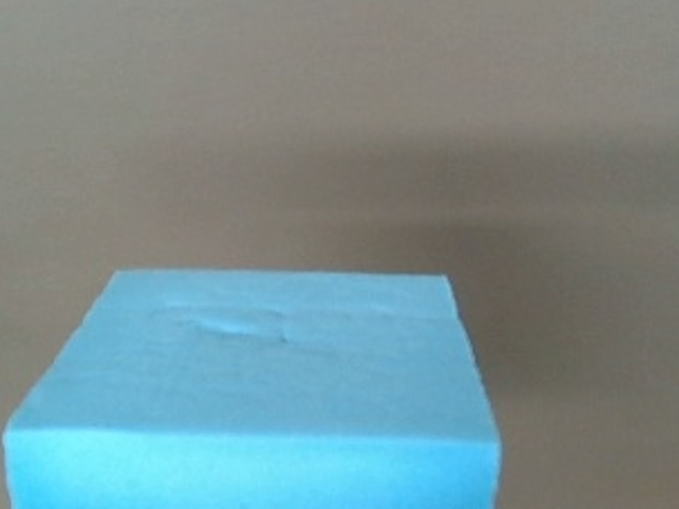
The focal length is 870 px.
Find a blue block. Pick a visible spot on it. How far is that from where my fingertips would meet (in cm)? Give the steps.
Where the fingertips would meet: pixel (278, 503), depth: about 16.4 cm
Blue block: pixel (252, 458), depth: about 10.3 cm
Ahead = object depth - fingertip depth = 10.3 - 16.4 = -6.1 cm
Right of the fingertips: about 0.1 cm
Down from the fingertips: about -2.7 cm
Straight-line distance = sqrt(ahead^2 + right^2 + down^2) = sqrt((-6.1)^2 + 0.1^2 + (-2.7)^2) = 6.7 cm
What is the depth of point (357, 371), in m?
0.120
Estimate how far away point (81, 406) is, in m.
0.110
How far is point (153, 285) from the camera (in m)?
0.156
